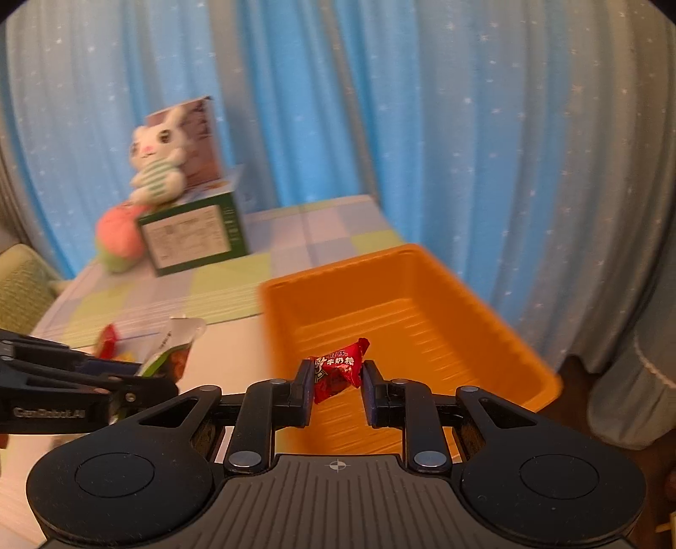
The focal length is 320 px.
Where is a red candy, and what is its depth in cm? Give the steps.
Pixel: (338, 369)
Edge pixels: (333, 351), (347, 387)
Apparent span = √((347 − 333)² + (387 − 351)²) = 39 px
Actual span ≈ 1.8 cm
Depth = focal length × actual span / apparent span = 320 × 1.8 / 39 = 14.8 cm
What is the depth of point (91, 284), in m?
0.586
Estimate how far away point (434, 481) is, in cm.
4.9
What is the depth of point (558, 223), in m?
0.772
